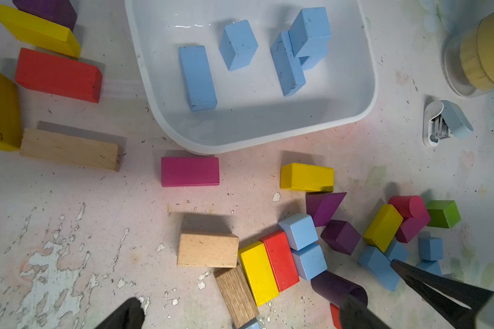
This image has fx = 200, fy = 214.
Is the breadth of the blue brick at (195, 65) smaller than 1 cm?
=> No.
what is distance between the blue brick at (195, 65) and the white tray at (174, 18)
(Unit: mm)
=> 49
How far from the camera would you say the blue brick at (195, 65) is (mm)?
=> 218
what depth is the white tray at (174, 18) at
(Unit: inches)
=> 8.4
